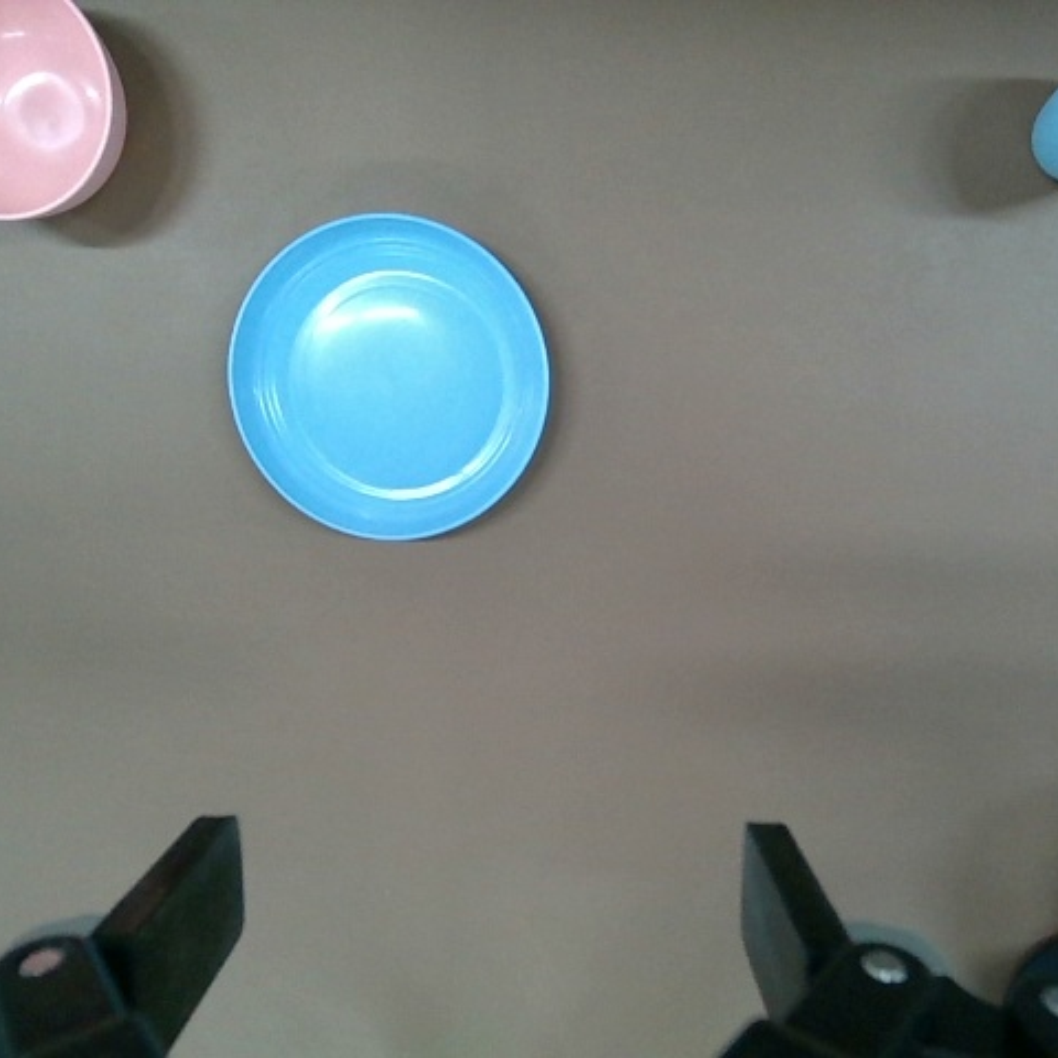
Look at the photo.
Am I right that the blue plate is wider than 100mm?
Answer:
yep
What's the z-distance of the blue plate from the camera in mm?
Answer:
541
